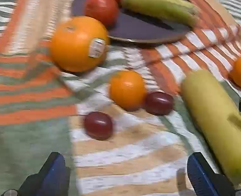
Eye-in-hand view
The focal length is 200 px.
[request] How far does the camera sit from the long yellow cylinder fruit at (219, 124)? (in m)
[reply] 0.14 m
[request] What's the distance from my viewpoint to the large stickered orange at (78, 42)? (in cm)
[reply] 18 cm
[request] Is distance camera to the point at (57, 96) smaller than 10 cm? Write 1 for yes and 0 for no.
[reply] 0
